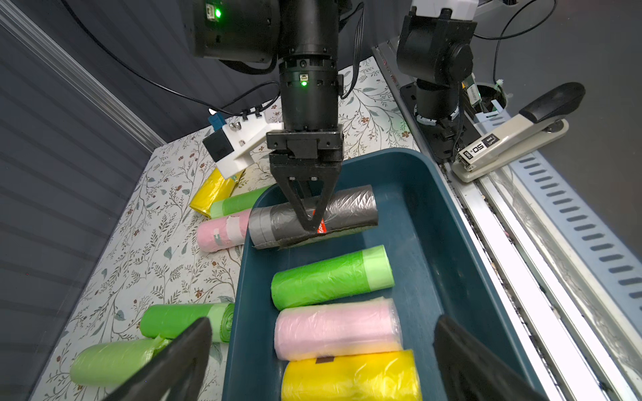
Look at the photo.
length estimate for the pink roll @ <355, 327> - 5 in
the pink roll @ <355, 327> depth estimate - 8 in
